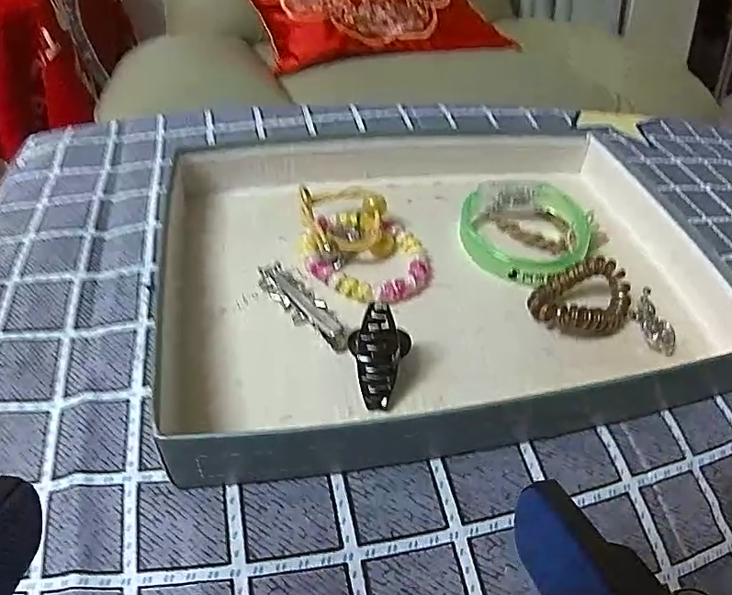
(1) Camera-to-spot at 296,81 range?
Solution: around 78.8 cm
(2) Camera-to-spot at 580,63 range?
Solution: around 86.0 cm
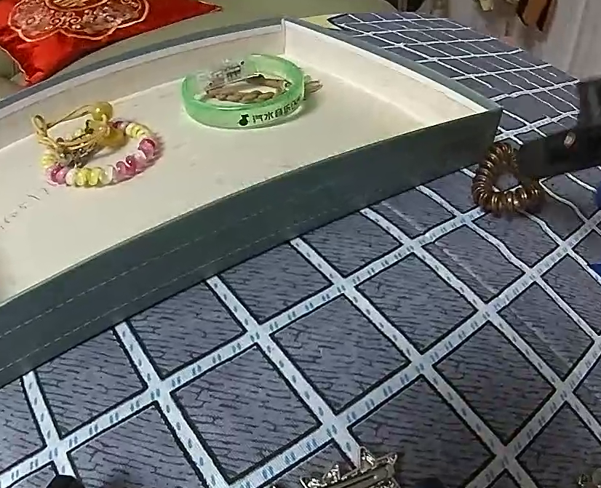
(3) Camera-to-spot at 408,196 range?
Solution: around 21.7 cm
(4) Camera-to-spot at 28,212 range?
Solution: around 19.9 cm
